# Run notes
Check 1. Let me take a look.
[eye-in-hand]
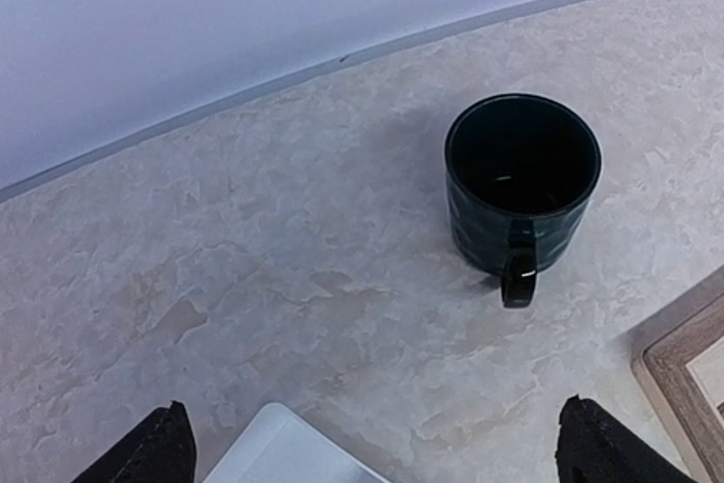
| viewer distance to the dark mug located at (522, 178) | 33.5 cm. |
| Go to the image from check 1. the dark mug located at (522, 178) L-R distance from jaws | Right by 10.7 cm. |
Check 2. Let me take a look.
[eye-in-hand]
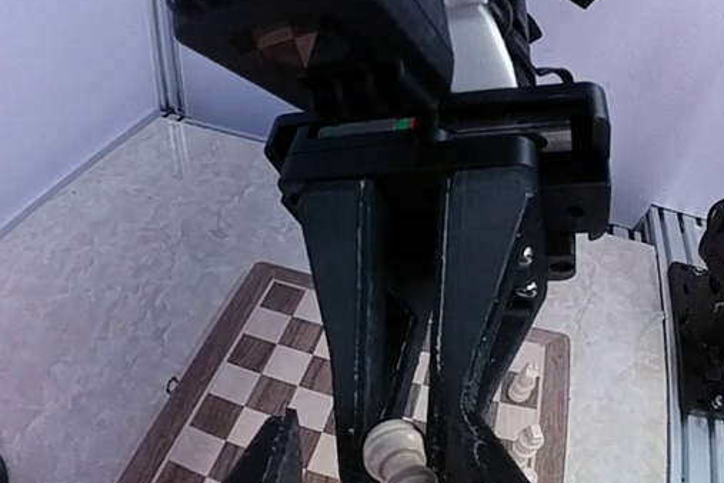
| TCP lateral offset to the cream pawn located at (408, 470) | Right by 0.7 cm. |
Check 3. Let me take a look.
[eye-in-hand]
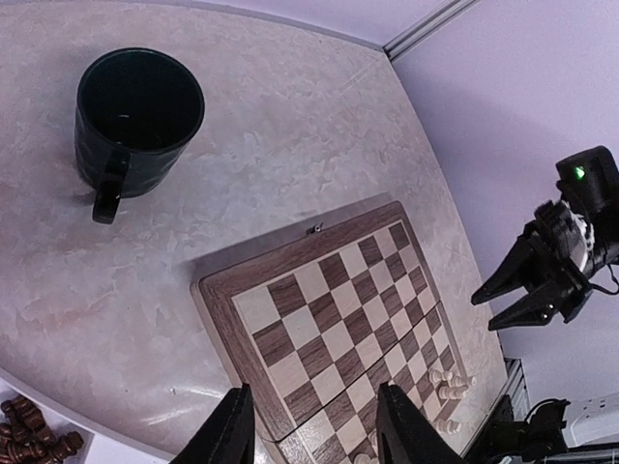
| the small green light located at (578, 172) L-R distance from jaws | Right by 26.9 cm. |
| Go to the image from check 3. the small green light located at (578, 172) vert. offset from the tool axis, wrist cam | Up by 2.4 cm. |
